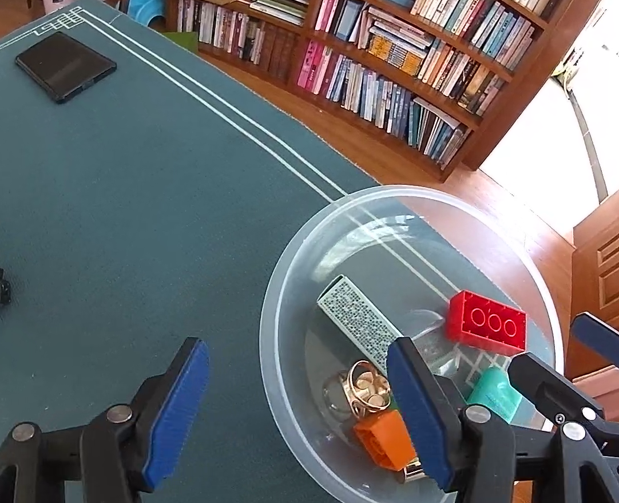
Question: How far would I have to move to get from the point at 88,363 to the orange brick at 384,439 in a straight line?
Answer: 17.5 centimeters

Question: Along the viewing direction, how far away is the point at 407,351?
Answer: 10.5 centimeters

Question: The red brick at 487,328 is how far from the camera?
Answer: 22.0 centimeters

Question: How far is the black phone at 65,65 from me, looking through this camera?
Answer: 28.0 centimeters

Question: camera distance: the white patterned box at 356,321 less than the orange brick at 384,439? (Y/N)
Answer: N

